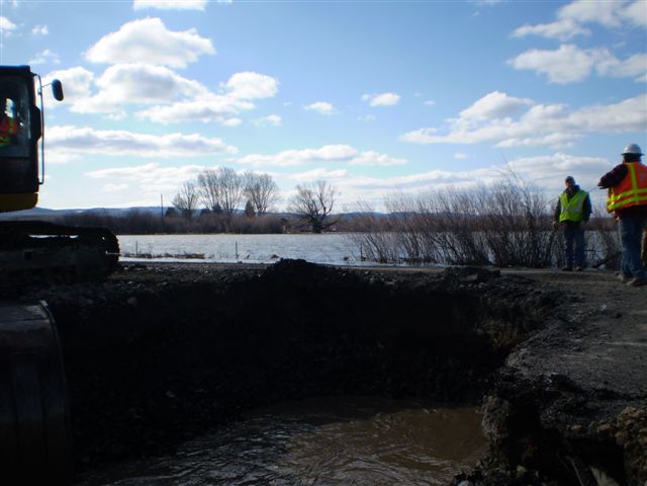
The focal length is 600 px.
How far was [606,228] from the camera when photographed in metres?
14.1

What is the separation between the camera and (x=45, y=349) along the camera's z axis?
320cm

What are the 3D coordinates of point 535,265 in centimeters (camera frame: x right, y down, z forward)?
(527, 57, 1498)

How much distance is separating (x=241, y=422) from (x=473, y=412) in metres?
2.90

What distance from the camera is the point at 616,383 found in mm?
4598

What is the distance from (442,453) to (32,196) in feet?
20.0

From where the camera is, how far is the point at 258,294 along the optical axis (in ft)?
31.3

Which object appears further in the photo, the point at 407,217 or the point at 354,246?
the point at 354,246

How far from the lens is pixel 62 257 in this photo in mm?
8641

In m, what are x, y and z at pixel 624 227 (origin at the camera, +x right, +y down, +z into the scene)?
(4.40, -0.23, 8.81)

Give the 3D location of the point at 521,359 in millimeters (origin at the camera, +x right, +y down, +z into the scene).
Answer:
(1861, 1099, 5672)

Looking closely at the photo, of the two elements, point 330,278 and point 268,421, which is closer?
point 268,421

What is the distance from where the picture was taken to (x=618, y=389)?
4.45 metres

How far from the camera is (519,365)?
5.47 meters

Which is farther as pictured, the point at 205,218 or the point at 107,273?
the point at 205,218

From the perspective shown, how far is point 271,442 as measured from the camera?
668 centimetres

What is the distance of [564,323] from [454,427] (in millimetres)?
1772

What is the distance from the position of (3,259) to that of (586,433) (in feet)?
23.0

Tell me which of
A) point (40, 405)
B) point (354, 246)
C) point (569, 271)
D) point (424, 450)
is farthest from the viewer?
point (354, 246)

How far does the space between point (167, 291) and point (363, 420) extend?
3239 millimetres

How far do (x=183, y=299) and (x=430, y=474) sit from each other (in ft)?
14.3

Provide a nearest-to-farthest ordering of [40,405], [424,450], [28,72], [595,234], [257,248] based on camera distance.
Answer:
1. [40,405]
2. [424,450]
3. [28,72]
4. [595,234]
5. [257,248]

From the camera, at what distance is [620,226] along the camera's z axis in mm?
8898
